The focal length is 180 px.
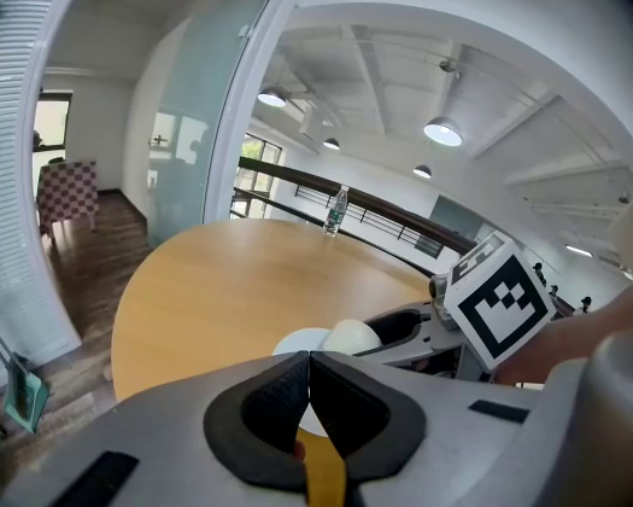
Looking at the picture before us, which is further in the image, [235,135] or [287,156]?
[287,156]

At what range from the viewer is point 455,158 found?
177.96 inches

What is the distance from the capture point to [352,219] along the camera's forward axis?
561.1 centimetres

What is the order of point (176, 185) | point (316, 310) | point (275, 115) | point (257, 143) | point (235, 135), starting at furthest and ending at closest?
1. point (257, 143)
2. point (275, 115)
3. point (176, 185)
4. point (235, 135)
5. point (316, 310)

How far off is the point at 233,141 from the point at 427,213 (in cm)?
602.7

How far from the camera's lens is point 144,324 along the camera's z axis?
172 millimetres

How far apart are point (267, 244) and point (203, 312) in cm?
30.4

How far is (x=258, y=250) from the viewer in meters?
0.462

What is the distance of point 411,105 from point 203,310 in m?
5.270

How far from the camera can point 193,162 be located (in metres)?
0.924

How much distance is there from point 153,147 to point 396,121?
564.0cm

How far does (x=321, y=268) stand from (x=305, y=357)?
1.295ft

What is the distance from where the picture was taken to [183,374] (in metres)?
0.145

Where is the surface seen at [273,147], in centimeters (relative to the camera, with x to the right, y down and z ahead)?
(-138.8, -347.3, 542.5)

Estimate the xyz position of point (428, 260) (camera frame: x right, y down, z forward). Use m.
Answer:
(3.504, 0.182, 5.220)

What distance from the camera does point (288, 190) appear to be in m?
5.557

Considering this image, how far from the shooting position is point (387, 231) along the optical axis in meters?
5.421

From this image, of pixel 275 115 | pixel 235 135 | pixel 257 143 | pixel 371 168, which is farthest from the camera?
pixel 371 168

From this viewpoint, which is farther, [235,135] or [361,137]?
[361,137]

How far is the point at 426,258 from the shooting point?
5236 millimetres

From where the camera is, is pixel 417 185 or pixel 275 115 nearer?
pixel 275 115

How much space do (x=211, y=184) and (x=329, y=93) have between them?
186.04 inches

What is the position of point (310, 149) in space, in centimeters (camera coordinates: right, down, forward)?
(-17.3, -339.4, 548.4)
